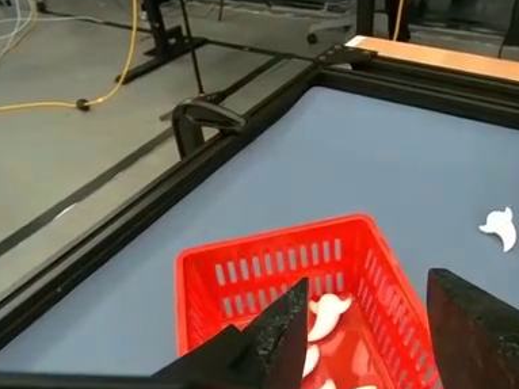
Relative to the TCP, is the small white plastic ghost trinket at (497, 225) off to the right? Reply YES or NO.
YES
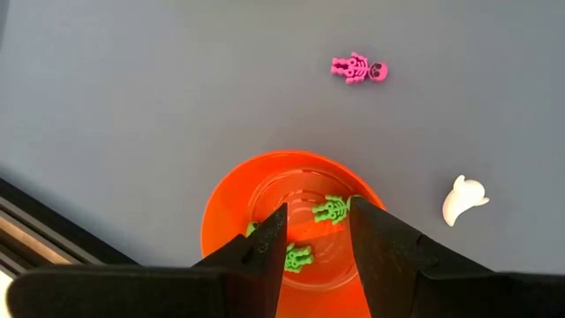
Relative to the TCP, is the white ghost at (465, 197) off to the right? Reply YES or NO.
YES
